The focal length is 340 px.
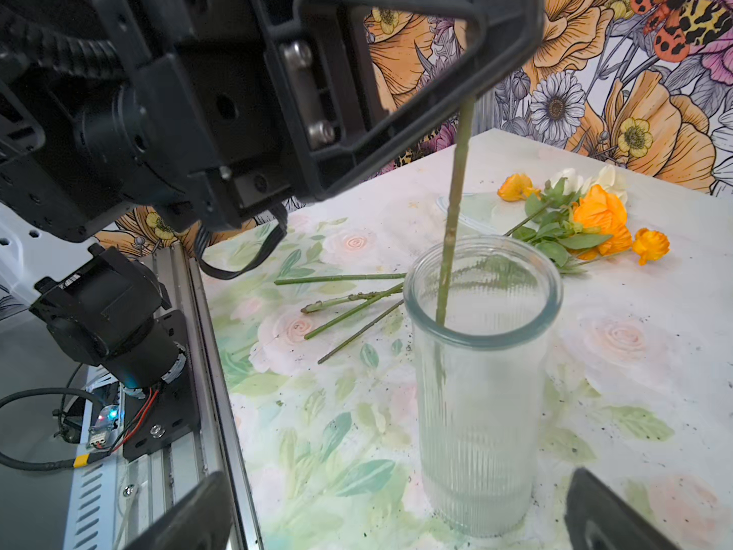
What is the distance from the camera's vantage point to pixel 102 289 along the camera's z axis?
13.08 inches

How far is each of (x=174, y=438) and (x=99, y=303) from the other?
0.463ft

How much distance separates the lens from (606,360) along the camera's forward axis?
313mm

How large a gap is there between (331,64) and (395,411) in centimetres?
28.9

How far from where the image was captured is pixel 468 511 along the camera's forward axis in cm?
21.8

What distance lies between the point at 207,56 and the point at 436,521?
29.7 cm

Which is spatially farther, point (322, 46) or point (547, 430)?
point (547, 430)

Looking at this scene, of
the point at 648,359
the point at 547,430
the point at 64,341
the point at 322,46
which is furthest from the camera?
the point at 64,341

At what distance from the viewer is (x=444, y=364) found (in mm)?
144

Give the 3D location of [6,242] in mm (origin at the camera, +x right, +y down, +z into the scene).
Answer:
(-285, -23, 302)

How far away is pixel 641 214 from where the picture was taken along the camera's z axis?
0.467 m

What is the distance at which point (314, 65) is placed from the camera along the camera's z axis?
107 mm

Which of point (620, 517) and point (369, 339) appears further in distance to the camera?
point (369, 339)

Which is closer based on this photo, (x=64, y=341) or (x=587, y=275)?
(x=64, y=341)

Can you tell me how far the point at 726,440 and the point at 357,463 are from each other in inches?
12.06

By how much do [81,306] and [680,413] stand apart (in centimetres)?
53.0

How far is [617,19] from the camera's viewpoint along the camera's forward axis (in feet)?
1.726

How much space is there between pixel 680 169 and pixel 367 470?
0.639 meters

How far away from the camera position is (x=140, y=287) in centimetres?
35.5

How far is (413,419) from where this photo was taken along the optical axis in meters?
0.316

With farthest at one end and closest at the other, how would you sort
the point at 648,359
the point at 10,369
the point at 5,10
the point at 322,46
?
the point at 10,369 → the point at 648,359 → the point at 5,10 → the point at 322,46

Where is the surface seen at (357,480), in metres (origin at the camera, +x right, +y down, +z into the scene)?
(-0.007, 0.167, 0.287)

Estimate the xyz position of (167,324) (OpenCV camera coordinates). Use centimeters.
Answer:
(-26.9, 6.6, 49.0)
